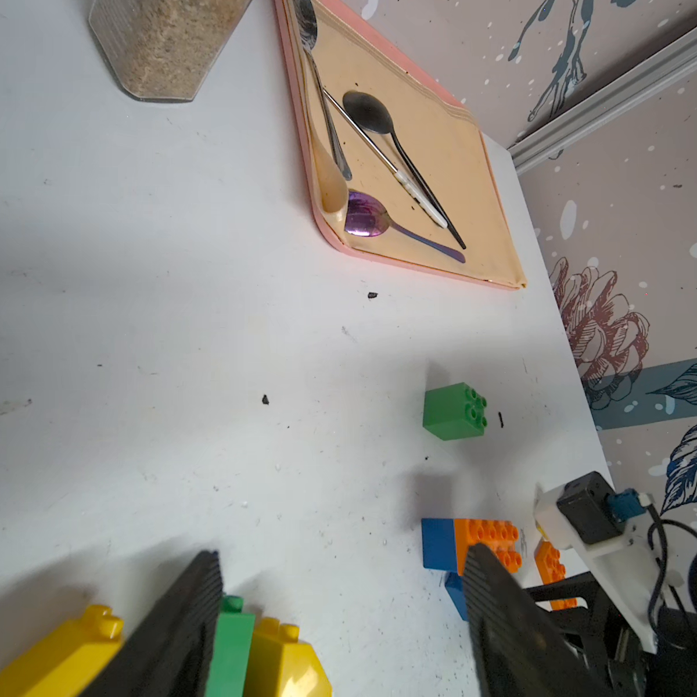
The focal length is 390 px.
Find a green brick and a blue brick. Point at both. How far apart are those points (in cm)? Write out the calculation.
Green brick: at (455, 419), depth ~ 31.0 cm
Blue brick: at (439, 538), depth ~ 28.2 cm
Gap across the image ~ 7.8 cm
Depth gap = 31.0 - 28.2 = 2.8 cm
Total distance = sqrt(gap across the image**2 + depth gap**2) = sqrt(7.8**2 + 2.8**2) = 8.3 cm
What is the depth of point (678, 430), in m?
0.637
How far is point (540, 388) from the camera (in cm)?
53.0
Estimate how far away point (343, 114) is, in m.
0.363
